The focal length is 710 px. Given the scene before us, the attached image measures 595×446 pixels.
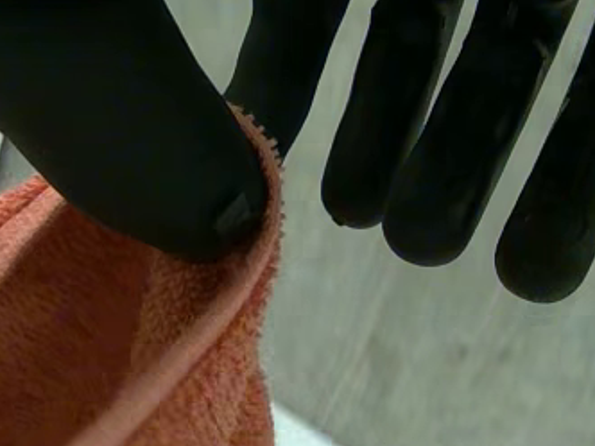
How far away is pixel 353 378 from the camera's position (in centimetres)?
70.8

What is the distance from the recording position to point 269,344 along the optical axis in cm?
75.8

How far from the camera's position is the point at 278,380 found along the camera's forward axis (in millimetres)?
751

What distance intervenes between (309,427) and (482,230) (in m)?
0.274

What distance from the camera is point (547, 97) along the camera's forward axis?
0.625 metres

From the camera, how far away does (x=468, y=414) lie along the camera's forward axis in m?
0.647

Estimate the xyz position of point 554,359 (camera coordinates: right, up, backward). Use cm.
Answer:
(22.8, -12.1, -61.1)

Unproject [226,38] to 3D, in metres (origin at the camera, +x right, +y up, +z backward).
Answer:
(-0.077, 0.203, -0.804)

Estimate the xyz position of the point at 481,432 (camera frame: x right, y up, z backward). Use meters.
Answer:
(0.172, -0.196, -0.640)

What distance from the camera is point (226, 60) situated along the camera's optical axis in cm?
80.3

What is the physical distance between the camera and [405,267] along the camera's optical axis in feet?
2.250

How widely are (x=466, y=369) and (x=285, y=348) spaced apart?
198 millimetres

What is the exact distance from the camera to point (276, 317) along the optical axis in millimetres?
756

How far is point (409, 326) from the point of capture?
68.1 centimetres
